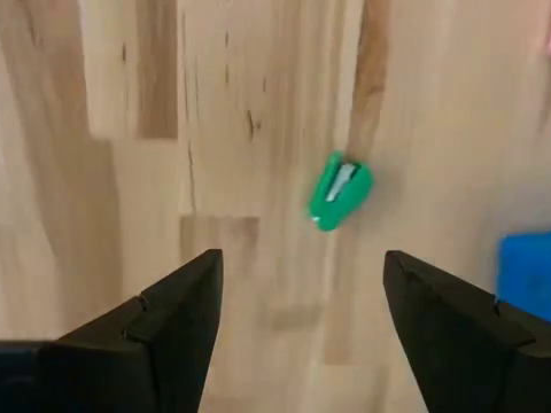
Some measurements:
deeper of the spot at (431, 303) and the spot at (510, 84): spot at (510, 84)
the spot at (382, 20) z-depth (m): 0.18
the spot at (526, 267) distance from lens (m): 0.20
the spot at (206, 69) vs the spot at (440, 213) farther: spot at (440, 213)
the spot at (229, 138) camera distance (m): 0.19
the spot at (206, 69) ↔ the spot at (431, 303) distance (m): 0.15
